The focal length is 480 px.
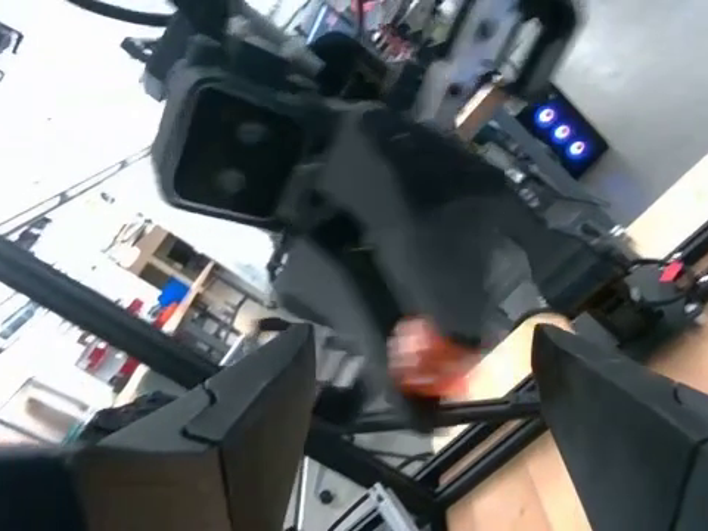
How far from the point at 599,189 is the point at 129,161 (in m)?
4.261

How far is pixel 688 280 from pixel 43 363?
463.0 cm

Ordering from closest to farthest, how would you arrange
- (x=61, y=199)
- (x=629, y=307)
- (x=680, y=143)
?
(x=629, y=307), (x=680, y=143), (x=61, y=199)

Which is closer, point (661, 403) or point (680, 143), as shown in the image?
point (661, 403)

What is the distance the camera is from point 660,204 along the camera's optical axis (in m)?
0.634

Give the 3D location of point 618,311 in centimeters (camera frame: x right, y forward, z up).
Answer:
(29.5, 51.1, -5.2)

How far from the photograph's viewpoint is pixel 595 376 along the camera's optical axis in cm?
7.8

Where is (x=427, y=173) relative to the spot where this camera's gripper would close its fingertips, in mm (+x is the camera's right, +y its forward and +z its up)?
(5, 36, 46)

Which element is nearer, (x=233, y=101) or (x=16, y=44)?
(x=233, y=101)

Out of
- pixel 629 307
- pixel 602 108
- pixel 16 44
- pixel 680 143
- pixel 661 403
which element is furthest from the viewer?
pixel 16 44

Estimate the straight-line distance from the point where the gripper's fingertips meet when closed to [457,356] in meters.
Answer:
0.027

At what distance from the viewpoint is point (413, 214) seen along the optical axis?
139 mm

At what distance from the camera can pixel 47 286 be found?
0.496 m

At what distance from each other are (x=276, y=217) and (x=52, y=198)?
4.586m

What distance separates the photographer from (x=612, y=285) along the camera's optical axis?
1.643ft

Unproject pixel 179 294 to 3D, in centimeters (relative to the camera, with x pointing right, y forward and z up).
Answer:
(-159.7, 450.6, -26.4)

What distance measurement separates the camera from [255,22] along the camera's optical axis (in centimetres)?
16.5

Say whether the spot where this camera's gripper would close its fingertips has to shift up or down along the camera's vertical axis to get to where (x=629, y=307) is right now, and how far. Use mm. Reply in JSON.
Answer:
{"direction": "down", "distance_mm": 28}

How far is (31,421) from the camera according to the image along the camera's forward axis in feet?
12.702

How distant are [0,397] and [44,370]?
328 millimetres

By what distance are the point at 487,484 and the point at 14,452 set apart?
2.153ft

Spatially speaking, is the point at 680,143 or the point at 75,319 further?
the point at 680,143

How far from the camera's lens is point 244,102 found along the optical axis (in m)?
0.164

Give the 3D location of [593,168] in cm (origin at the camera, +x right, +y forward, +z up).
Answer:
(117.3, 225.3, 47.2)

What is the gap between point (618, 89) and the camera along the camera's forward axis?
250.0cm

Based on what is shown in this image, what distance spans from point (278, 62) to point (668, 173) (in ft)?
6.934

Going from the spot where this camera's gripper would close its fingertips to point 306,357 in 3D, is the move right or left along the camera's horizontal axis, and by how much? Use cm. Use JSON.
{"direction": "left", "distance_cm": 2.7}
